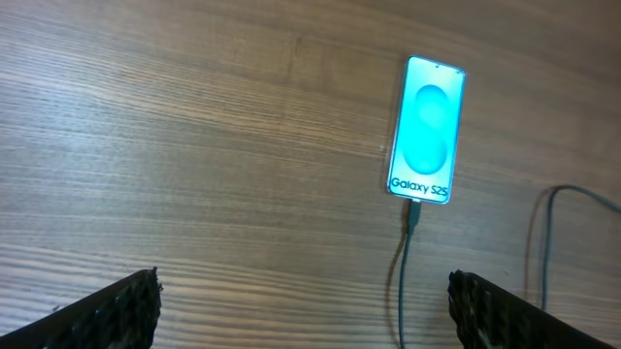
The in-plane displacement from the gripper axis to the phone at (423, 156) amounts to 5 inches right and 2 inches down.
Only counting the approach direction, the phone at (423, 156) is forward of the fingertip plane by 9 inches.
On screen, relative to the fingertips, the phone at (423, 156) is higher.
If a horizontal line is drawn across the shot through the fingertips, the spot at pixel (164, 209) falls above it.
